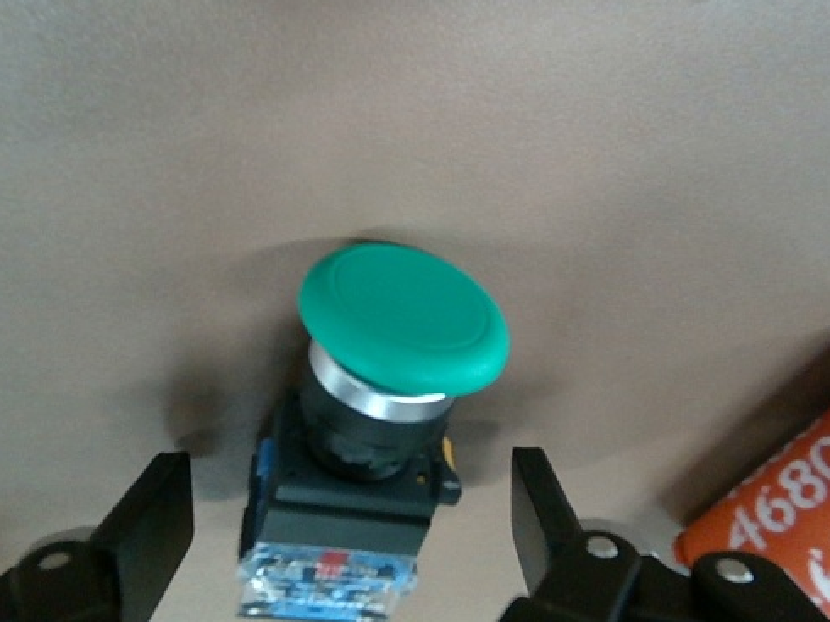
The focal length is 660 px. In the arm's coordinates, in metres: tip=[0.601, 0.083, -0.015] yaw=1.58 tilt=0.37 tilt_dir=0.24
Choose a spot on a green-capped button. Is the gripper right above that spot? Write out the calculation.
Green-capped button: at (387, 397)
Going straight down, the gripper lands at: (353, 472)
Error right in the picture ≈ 0.007 m
Error up in the picture ≈ 0.051 m
Picture right, in the arm's axes = (cos(yaw), sin(yaw)) = (cos(1.58), sin(1.58)) = (-0.009, 1.000)
Picture up, in the arm's axes = (-sin(yaw), cos(yaw)) = (-1.000, -0.009)
Move = error right × picture right + error up × picture up = 0.007 × (-0.009, 1.000) + 0.051 × (-1.000, -0.009) = (-0.051, 0.007) m
Goal = tip + move = (0.601, 0.083) + (-0.051, 0.007) = (0.550, 0.090) m
Distance to move = √((-0.051)² + 0.007²) = 0.051 m
Lined up (within 0.02 m)? 0.051 ≥ 0.02, so no
